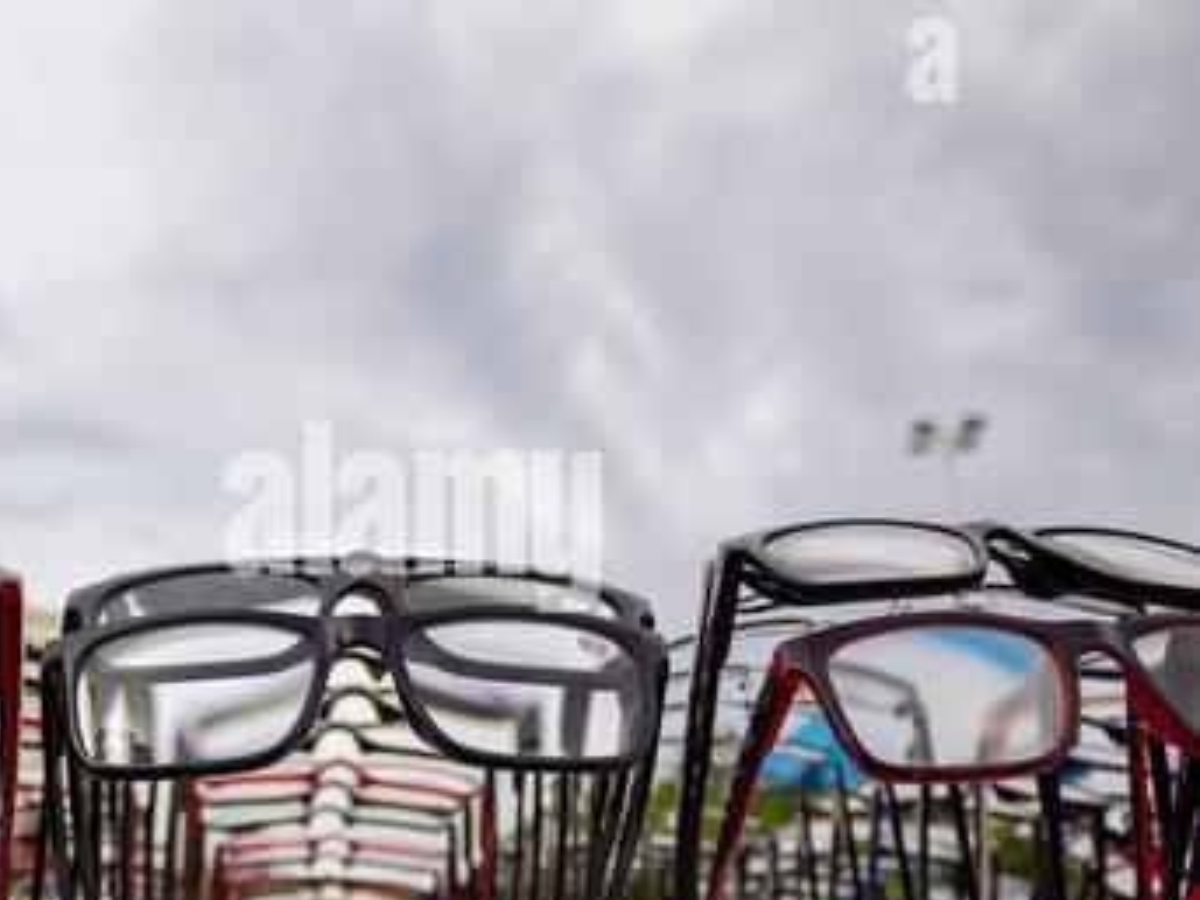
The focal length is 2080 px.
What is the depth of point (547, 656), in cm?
48.9
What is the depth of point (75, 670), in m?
0.456
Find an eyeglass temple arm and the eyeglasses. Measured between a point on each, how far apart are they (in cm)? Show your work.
Eyeglass temple arm: at (746, 786), depth ≈ 46.0 cm
Eyeglasses: at (292, 632), depth ≈ 48.3 cm
Difference in the image plane ≈ 10.7 cm
Depth difference = 48.3 − 46.0 = 2.3 cm
Distance = √(difference in the image plane² + depth difference²) = √(10.7² + 2.3²) = 10.9 cm
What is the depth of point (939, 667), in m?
0.491
